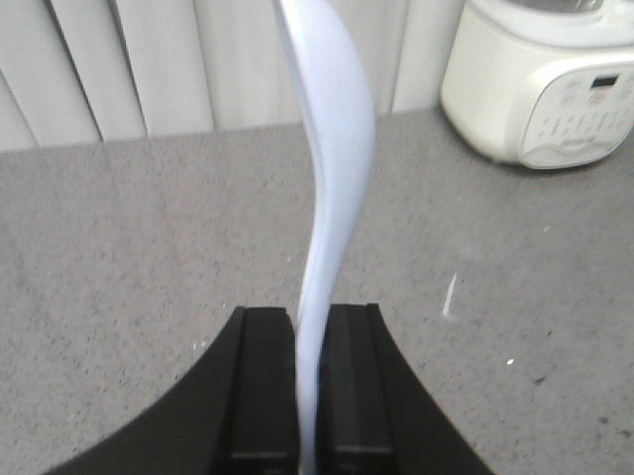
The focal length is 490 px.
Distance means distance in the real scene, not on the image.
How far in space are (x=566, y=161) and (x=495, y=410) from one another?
1.130ft

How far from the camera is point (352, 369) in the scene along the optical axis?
0.090 meters

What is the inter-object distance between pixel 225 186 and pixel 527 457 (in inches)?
16.63

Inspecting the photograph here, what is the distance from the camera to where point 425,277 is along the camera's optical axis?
50.9 centimetres

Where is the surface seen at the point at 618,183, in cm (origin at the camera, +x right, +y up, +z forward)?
(39.2, 4.4, 61.8)

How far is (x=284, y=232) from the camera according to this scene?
555 millimetres

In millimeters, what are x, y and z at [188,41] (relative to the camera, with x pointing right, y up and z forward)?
(-145, 220, 608)

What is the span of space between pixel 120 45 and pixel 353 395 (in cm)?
60.6

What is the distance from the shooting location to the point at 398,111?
0.740 meters

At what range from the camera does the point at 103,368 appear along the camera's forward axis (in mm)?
433

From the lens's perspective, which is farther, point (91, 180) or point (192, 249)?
point (91, 180)

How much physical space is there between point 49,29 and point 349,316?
23.45 inches

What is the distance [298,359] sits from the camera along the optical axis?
0.094m

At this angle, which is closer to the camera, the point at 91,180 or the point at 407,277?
the point at 407,277

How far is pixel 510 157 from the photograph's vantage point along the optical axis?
1.993 ft

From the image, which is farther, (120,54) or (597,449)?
(120,54)

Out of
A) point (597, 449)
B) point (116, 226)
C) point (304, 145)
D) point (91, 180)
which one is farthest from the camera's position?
point (304, 145)

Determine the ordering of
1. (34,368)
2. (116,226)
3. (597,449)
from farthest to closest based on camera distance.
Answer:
(116,226), (34,368), (597,449)

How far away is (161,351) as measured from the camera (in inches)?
17.52

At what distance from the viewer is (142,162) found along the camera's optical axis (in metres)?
0.644

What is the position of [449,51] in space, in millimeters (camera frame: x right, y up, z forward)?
(197, 229, 675)

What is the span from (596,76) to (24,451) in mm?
644

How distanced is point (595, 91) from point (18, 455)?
2.136 feet
